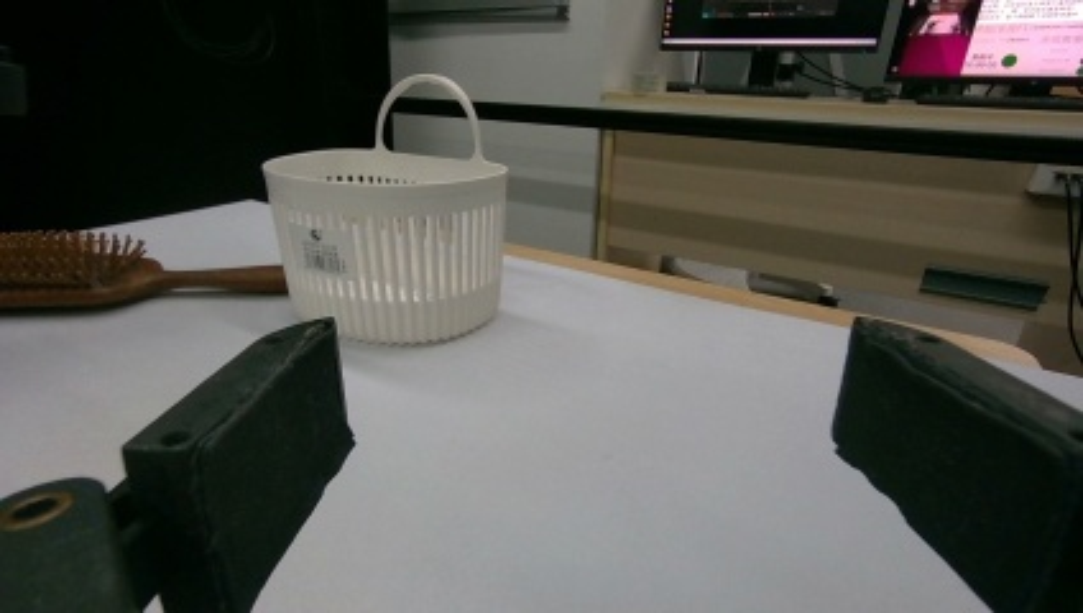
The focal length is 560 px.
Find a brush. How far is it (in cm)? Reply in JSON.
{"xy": [65, 269], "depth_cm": 38.8}
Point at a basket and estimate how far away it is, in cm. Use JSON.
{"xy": [389, 218], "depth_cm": 30.7}
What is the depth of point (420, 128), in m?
1.777
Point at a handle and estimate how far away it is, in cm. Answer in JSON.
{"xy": [415, 80], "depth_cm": 38.1}
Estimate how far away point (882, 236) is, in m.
1.265
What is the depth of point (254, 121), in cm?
150.9
